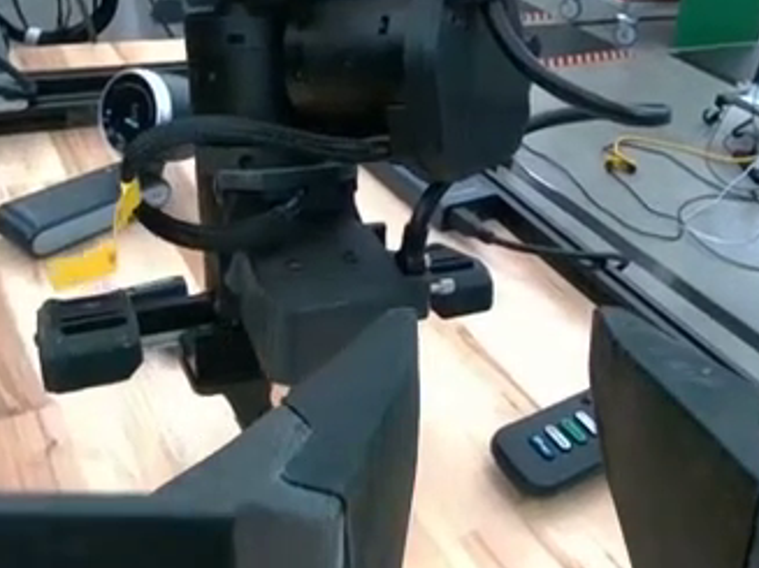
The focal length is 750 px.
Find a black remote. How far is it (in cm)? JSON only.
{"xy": [544, 446], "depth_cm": 35.8}
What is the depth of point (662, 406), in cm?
7.8
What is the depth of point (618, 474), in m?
0.092
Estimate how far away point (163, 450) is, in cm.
34.5
